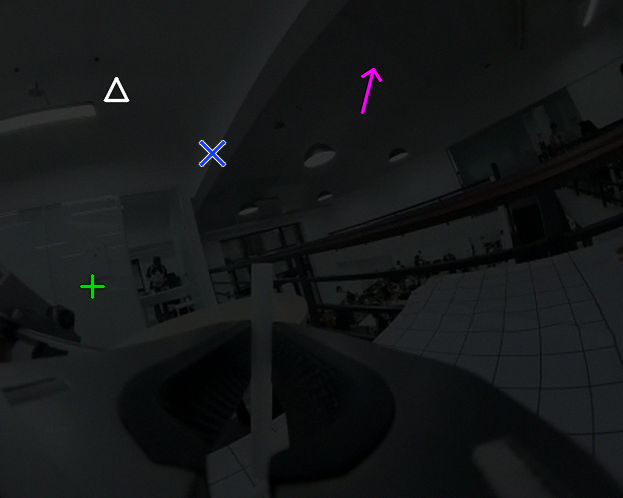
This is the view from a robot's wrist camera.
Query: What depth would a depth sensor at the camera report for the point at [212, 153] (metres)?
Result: 1.94
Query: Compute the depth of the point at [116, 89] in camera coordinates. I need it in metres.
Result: 1.45
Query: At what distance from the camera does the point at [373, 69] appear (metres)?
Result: 3.05
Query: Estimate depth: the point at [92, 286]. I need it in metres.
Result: 1.78
